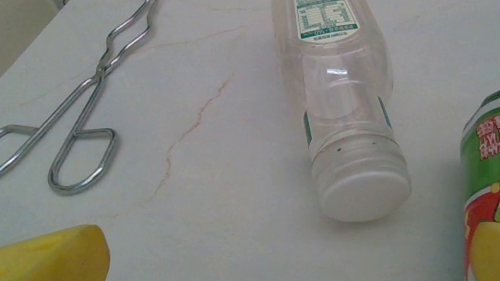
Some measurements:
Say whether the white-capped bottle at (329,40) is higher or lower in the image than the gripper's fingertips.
higher

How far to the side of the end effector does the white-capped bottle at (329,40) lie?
right: 2.2 centimetres

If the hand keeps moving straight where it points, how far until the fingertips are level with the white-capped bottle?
11.0 centimetres

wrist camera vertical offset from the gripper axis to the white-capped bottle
up: 2.4 centimetres

